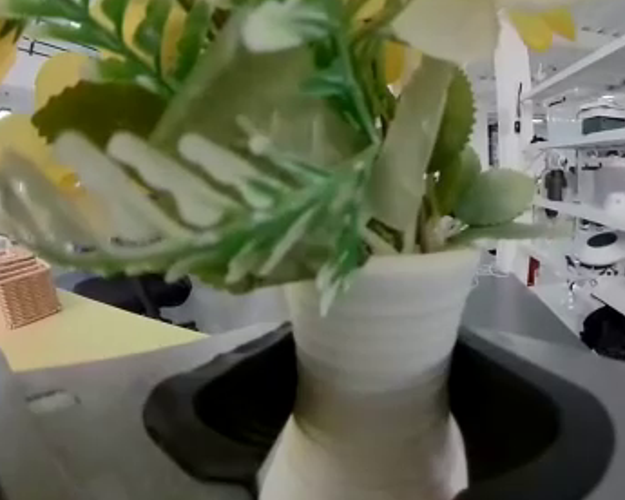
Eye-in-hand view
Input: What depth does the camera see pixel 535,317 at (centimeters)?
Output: 149.7 cm
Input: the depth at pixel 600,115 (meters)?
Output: 0.793 m
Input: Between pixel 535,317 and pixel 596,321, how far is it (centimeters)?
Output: 43.9 cm
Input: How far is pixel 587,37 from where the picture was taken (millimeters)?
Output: 1505 mm
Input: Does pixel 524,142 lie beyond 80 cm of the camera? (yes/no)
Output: yes
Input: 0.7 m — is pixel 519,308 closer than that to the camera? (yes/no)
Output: no
